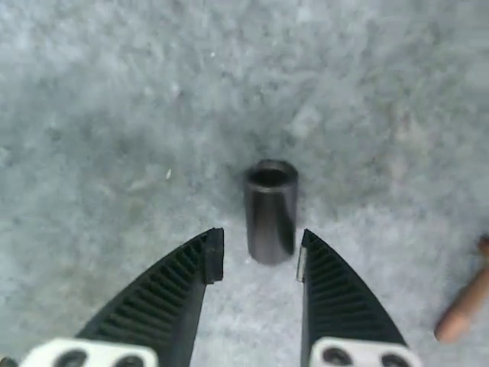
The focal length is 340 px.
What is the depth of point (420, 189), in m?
0.13
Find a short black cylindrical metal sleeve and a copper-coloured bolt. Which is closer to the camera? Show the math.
Short black cylindrical metal sleeve: at (271, 211), depth ≈ 11.0 cm
Copper-coloured bolt: at (464, 308), depth ≈ 15.4 cm
Comparison: 11.0 < 15.4
Closer: short black cylindrical metal sleeve
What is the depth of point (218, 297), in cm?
16.0
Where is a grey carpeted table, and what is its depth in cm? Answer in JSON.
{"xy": [114, 115], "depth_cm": 10.7}
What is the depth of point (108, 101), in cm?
10.5
